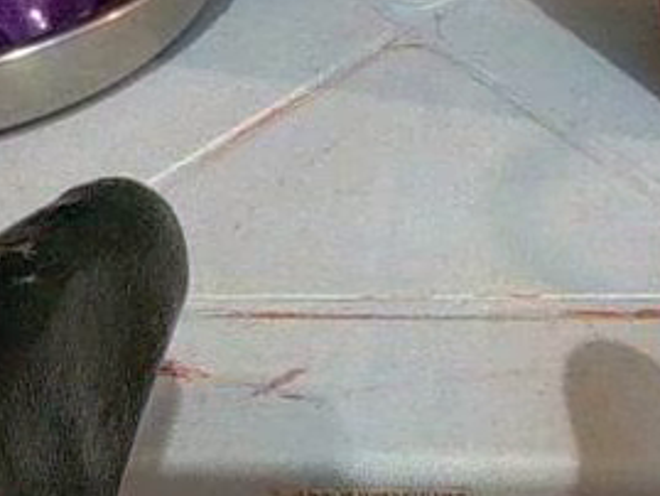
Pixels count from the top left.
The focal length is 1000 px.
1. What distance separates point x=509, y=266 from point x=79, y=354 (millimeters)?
110mm
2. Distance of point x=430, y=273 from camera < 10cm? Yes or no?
no
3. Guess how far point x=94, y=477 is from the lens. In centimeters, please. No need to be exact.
8cm
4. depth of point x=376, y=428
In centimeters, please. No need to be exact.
16cm
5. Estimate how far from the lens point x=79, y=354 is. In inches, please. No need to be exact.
3in
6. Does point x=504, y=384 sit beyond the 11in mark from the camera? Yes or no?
no
